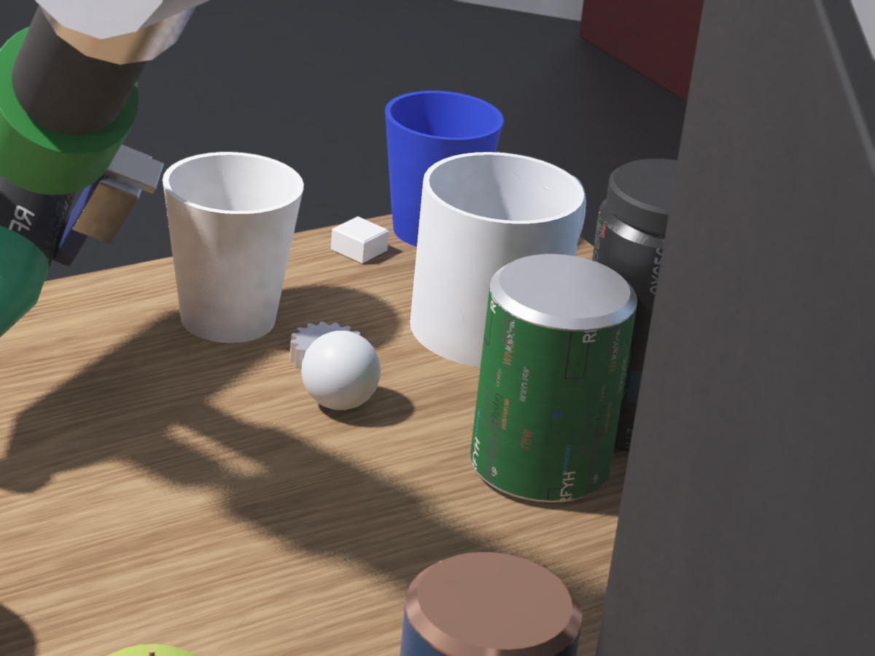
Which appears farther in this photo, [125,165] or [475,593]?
[125,165]

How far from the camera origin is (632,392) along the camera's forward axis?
1007 millimetres

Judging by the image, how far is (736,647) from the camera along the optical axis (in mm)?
411

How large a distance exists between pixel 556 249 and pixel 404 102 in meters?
0.198

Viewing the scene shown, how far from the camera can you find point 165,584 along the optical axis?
2.947 feet

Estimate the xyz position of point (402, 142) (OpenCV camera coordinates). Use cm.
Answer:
(-2.1, -11.4, 117.9)

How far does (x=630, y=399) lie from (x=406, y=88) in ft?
7.541

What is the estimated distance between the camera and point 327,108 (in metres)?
3.158

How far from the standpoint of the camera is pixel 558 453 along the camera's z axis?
96.2 cm

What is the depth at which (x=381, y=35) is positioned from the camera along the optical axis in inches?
136.29

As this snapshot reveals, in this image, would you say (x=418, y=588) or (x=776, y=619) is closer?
(x=776, y=619)

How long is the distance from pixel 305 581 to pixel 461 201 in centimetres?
30.7

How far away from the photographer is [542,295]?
3.101 feet

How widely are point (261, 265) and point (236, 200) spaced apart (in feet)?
0.210

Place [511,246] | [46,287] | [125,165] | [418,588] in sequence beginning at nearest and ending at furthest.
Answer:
[418,588], [125,165], [511,246], [46,287]

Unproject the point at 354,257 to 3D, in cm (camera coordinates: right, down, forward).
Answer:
(-5.2, -4.4, 119.2)

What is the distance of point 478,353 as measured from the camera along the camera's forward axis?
42.95 inches

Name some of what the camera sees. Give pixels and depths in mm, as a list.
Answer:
- mug (483, 243): 1057 mm
- cup (230, 244): 1052 mm
